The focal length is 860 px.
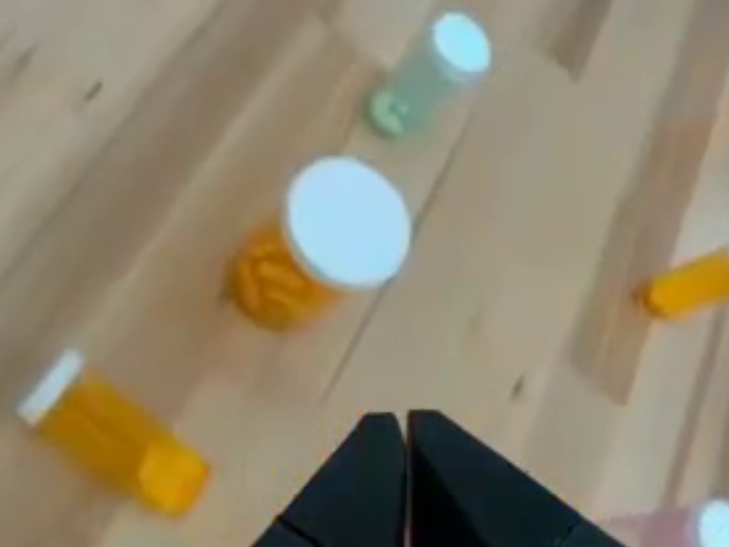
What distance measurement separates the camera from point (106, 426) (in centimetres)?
26.9

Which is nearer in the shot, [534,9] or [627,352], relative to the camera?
[627,352]

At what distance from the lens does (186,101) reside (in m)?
0.345

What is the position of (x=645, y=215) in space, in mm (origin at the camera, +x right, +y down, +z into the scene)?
(148, -30, 460)

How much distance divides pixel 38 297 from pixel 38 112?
0.072 m

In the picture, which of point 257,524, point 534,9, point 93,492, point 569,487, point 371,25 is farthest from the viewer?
point 534,9

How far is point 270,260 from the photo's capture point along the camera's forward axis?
1.004ft

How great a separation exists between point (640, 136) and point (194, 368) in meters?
0.293

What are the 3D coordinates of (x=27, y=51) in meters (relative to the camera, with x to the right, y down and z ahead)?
(-0.127, -0.083, 0.319)

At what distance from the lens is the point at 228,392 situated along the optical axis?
1.027 ft

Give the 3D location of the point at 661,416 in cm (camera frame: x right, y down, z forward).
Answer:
(14.3, 6.9, 41.8)

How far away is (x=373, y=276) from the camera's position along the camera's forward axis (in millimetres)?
283

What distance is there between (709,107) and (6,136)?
1.311ft

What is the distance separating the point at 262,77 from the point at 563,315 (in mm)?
177

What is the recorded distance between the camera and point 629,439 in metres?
0.403

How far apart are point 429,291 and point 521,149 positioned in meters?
0.102

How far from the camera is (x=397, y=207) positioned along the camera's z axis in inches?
11.66

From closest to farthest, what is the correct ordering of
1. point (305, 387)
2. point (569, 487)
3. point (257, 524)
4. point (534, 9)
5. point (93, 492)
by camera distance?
1. point (93, 492)
2. point (257, 524)
3. point (305, 387)
4. point (569, 487)
5. point (534, 9)

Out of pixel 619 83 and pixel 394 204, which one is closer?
pixel 394 204

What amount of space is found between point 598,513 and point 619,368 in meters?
0.073

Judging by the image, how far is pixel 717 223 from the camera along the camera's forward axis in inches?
19.17

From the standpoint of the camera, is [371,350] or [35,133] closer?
[35,133]

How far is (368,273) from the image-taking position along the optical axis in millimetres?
282
